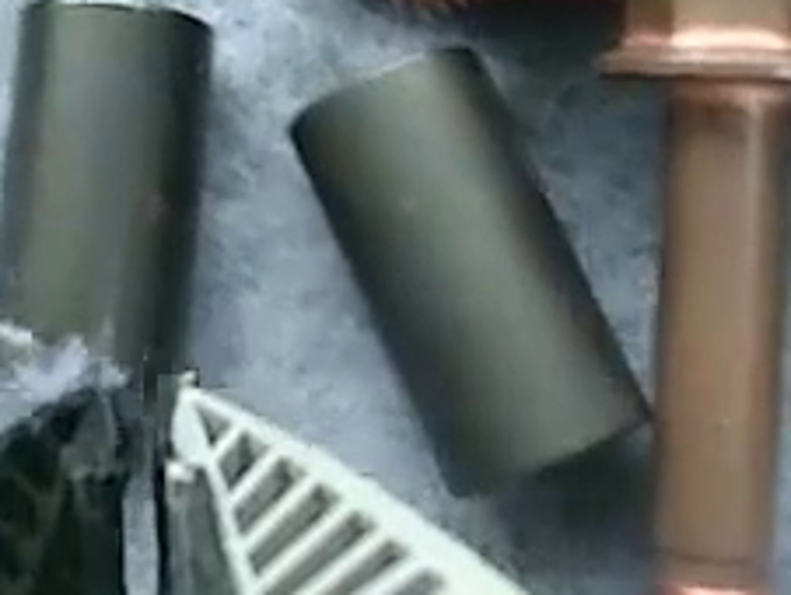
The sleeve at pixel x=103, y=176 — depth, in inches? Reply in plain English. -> The sleeve at pixel x=103, y=176 sits 5.2 in from the camera.
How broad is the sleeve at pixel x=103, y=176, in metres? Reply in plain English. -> The true width of the sleeve at pixel x=103, y=176 is 0.017 m.
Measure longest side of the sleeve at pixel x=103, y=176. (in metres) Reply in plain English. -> The real-world length of the sleeve at pixel x=103, y=176 comes to approximately 0.029 m.
